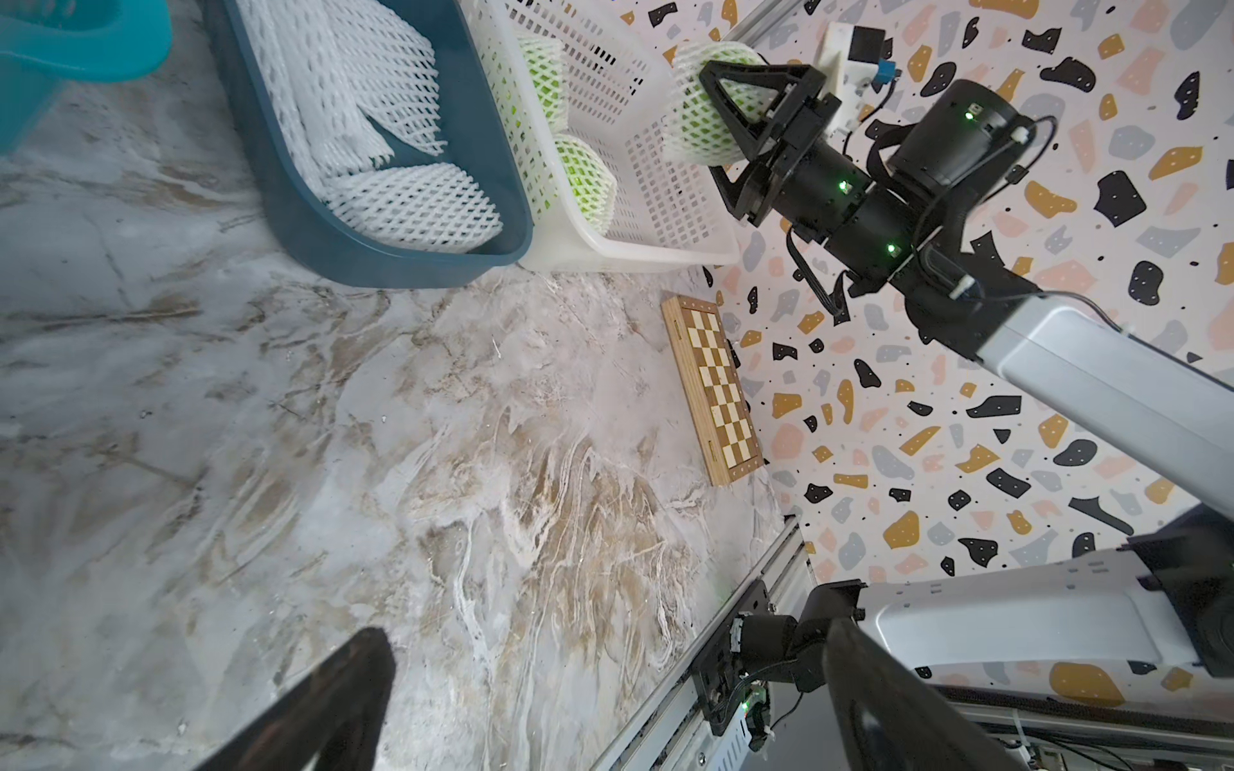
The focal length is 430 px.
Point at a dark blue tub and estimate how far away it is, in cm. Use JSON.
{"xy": [328, 247], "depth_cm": 22.9}
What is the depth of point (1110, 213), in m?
0.514
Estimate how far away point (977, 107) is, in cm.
28.5
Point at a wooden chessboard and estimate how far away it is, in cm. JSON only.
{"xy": [691, 317], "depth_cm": 58.2}
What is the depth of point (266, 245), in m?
0.248
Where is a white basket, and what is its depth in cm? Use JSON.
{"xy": [670, 231], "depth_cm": 58.3}
